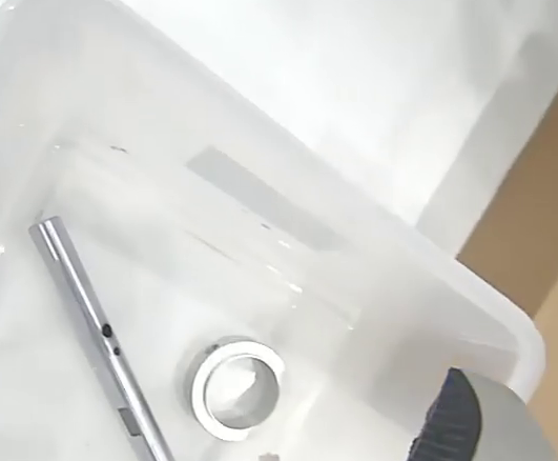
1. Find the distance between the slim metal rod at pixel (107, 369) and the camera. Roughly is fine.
Close to 22cm.
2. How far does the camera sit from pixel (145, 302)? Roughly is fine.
I'd estimate 23cm.
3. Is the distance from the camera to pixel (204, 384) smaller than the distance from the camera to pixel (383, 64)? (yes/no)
Yes
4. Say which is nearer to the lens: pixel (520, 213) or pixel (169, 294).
Pixel (169, 294) is closer to the camera.
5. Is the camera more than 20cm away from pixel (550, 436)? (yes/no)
Yes
